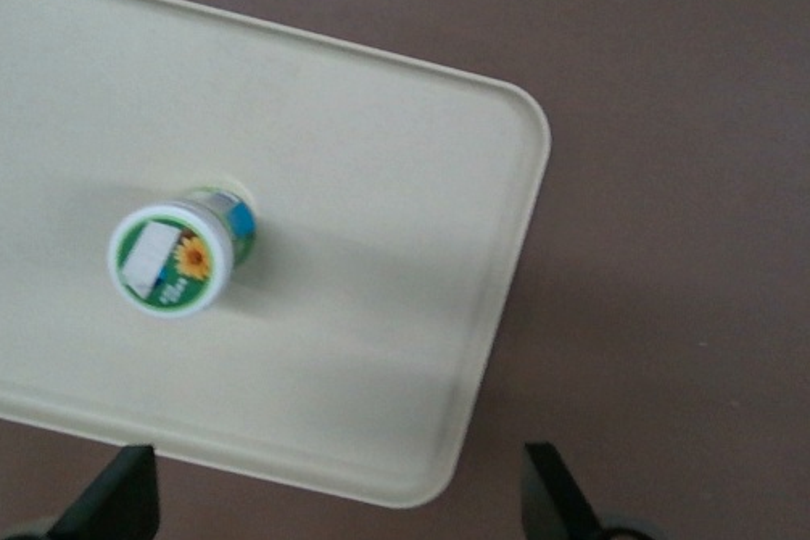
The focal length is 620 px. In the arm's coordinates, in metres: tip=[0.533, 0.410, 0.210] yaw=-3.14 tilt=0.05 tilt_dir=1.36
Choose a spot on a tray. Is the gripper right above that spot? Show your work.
Tray: at (42, 100)
Spot straight below the gripper: (370, 260)
Error right in the image ≈ -0.186 m
Error up in the image ≈ 0.096 m
Image right, in the arm's axes = (cos(yaw), sin(yaw)) = (cos(-3.14), sin(-3.14)) = (-1.000, -0.002)
Image up, in the arm's axes = (-sin(yaw), cos(yaw)) = (0.002, -1.000)
Move = error right · image right + error up · image up = -0.186 · (-1.000, -0.002) + 0.096 · (0.002, -1.000) = (0.186, -0.096) m
Goal = tip + move = (0.533, 0.410) + (0.186, -0.096) = (0.719, 0.314) m
Length of the move = √(0.186² + (-0.096)²) = 0.209 m
Lined up (within 0.02 m)? 0.209 ≥ 0.02, so no
